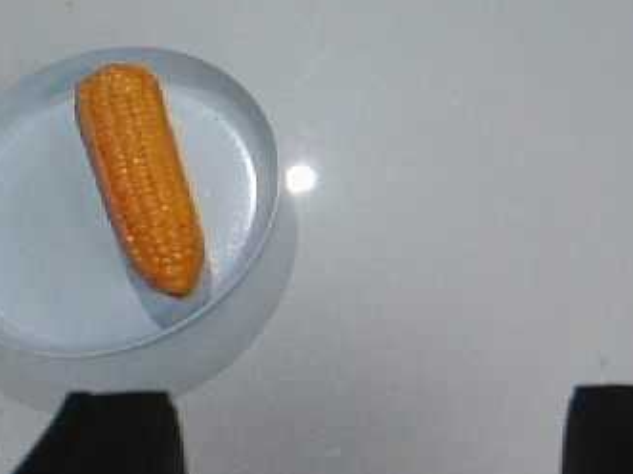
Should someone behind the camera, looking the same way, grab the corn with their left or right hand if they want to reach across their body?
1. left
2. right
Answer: 2
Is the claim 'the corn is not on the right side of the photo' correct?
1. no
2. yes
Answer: 2
